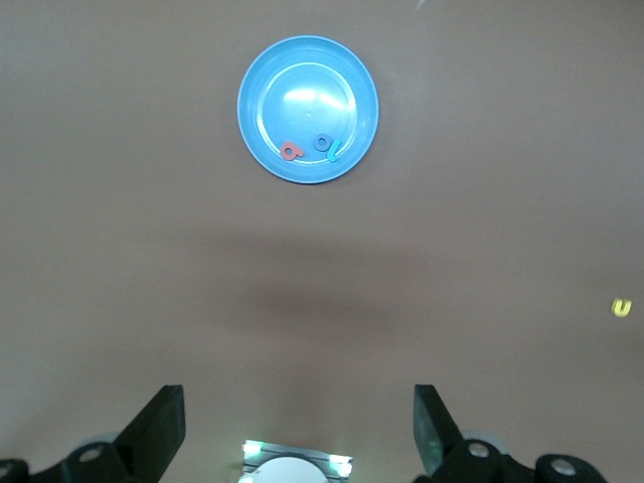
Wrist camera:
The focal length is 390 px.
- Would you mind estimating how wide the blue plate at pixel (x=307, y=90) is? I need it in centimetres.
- around 19.6 centimetres
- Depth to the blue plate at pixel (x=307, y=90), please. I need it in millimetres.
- around 553 millimetres
